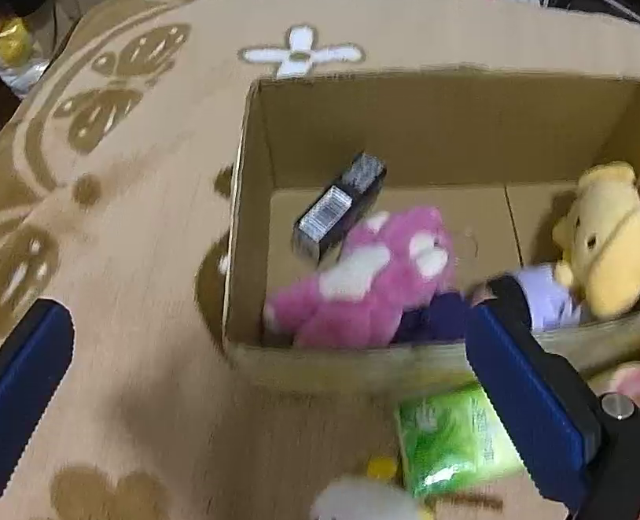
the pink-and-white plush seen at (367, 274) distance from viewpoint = 26.1 cm
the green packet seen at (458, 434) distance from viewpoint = 23.8 cm
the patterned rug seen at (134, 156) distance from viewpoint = 36.2 cm
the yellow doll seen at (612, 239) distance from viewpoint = 21.5 cm
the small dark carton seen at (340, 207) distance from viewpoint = 27.3 cm
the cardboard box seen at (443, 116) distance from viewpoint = 26.8 cm
